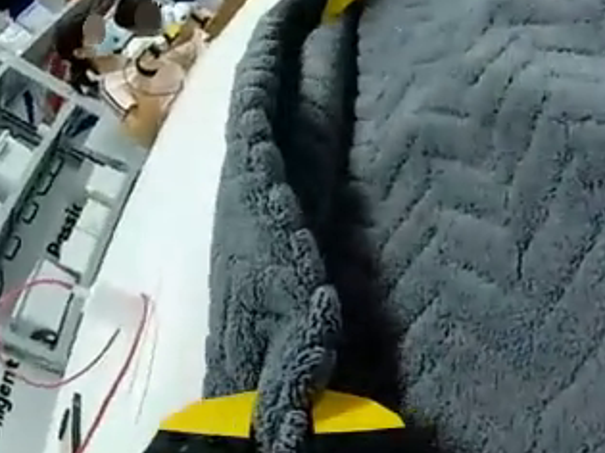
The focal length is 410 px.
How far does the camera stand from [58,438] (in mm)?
475

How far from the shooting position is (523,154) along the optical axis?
3.92 inches

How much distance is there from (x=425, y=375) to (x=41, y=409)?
2582mm

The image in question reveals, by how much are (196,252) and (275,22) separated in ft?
0.652

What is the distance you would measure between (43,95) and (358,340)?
326.1cm

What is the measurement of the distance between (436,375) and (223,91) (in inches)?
23.20

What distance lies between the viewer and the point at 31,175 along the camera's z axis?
6.083 feet

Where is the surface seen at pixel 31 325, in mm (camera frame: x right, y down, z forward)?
(-1433, 545, 1773)

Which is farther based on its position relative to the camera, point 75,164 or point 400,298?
point 75,164

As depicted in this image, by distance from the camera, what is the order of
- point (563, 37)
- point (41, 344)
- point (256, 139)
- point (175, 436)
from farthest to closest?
point (41, 344)
point (256, 139)
point (563, 37)
point (175, 436)

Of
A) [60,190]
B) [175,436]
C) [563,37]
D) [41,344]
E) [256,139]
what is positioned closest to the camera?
[175,436]

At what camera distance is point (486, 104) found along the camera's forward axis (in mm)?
114

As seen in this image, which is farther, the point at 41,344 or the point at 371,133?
the point at 41,344

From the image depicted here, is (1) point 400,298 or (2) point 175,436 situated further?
(1) point 400,298

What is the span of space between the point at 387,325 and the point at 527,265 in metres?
0.047

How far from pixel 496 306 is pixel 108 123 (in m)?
1.793

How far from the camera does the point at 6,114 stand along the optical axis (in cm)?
231.3

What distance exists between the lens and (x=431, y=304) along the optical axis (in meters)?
0.110

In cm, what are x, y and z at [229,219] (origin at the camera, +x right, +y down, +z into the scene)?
(-2.5, -0.2, 14.0)

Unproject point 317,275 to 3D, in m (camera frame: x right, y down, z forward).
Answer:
(0.004, 0.014, 0.117)

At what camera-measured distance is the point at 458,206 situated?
0.118 metres

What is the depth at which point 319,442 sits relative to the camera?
0.255ft

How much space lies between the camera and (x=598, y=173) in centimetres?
7.9
